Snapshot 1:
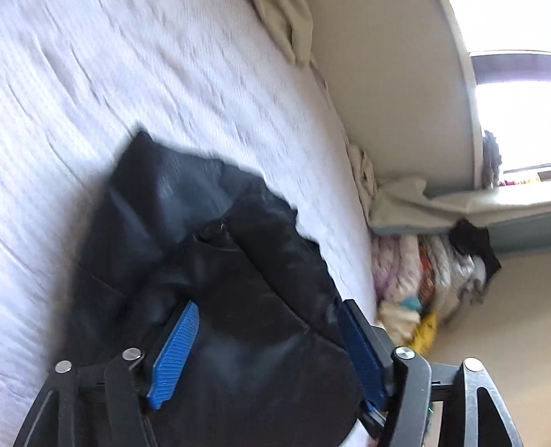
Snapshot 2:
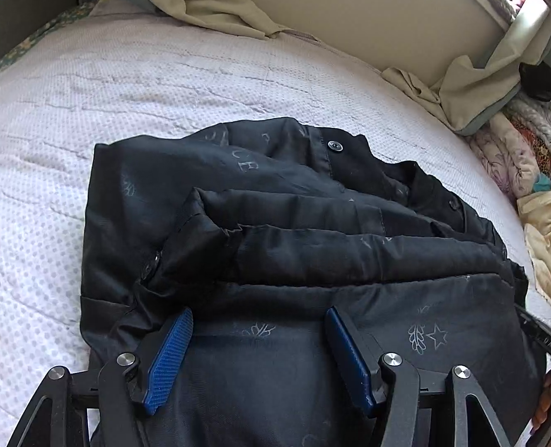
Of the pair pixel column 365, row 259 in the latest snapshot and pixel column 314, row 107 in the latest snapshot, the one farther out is pixel column 314, row 107 in the latest snapshot.
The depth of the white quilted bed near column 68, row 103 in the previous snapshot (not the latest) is 0.128m.
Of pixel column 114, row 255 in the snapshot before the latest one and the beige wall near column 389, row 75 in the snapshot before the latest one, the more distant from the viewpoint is the beige wall near column 389, row 75 in the snapshot before the latest one.
